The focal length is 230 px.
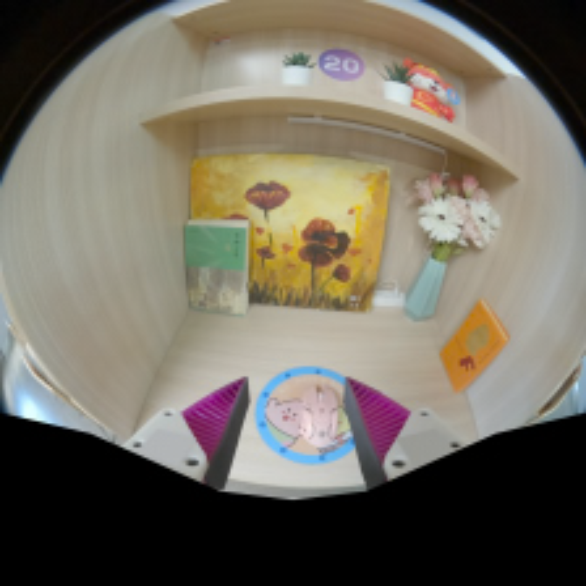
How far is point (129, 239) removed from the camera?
1.049 ft

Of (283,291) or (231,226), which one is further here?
(283,291)

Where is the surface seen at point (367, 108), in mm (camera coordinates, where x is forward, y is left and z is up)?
(249, -114, 282)

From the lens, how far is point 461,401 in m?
0.387

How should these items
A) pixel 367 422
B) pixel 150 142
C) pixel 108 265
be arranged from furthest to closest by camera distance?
pixel 150 142, pixel 108 265, pixel 367 422

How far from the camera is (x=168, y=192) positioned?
418 millimetres

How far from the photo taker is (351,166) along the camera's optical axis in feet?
1.510

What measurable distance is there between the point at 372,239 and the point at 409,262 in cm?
19.7

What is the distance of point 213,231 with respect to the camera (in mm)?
512

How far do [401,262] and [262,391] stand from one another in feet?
1.740

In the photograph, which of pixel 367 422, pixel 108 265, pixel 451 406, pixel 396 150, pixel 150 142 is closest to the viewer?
pixel 367 422

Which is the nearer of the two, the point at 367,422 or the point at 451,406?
the point at 367,422

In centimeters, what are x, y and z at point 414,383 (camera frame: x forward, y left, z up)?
(44.5, -28.0, -21.0)

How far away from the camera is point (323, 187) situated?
48.9cm

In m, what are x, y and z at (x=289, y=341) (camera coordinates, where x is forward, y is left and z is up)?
(0.541, 0.011, -0.118)

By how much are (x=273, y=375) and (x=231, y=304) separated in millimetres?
226

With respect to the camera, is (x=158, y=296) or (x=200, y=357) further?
(x=200, y=357)

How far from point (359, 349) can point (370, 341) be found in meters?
0.042

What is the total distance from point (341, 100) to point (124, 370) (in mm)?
573

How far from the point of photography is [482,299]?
0.403 m

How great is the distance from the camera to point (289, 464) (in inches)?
12.18

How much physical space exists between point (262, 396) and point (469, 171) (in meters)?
0.761

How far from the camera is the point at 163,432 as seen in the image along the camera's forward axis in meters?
0.074
